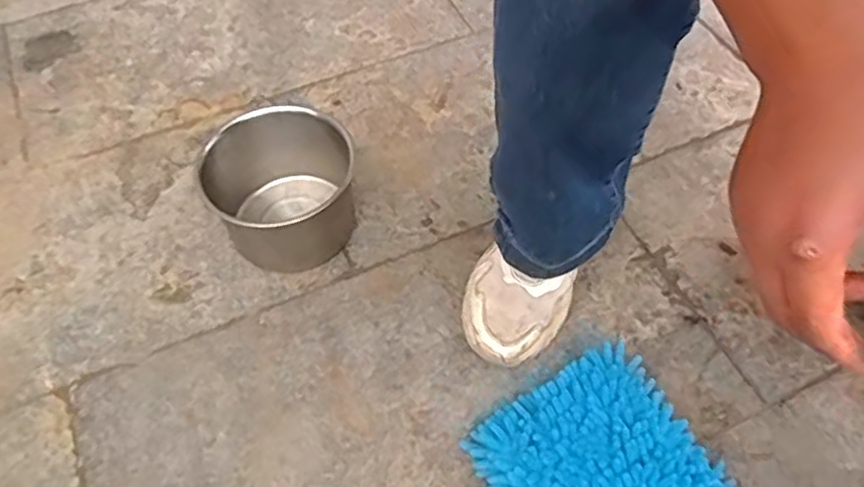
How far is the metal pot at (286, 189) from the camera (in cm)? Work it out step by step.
Edge pixels: (275, 105), (275, 272)
True size ≈ 18.0 cm
Size in pixels = 272 − 105 = 167 px
Focal length ≈ 660 px
Depth = focal length × true size / size in pixels = 660 × 18.0 / 167 = 71.1 cm
